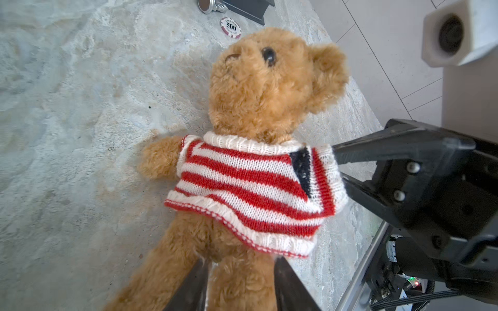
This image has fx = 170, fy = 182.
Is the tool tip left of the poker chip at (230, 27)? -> No
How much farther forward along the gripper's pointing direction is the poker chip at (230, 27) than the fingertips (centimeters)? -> 32.8 cm
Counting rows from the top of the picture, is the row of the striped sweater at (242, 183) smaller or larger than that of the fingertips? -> Smaller
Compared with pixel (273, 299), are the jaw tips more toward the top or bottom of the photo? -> Top
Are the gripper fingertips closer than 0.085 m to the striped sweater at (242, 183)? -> Yes
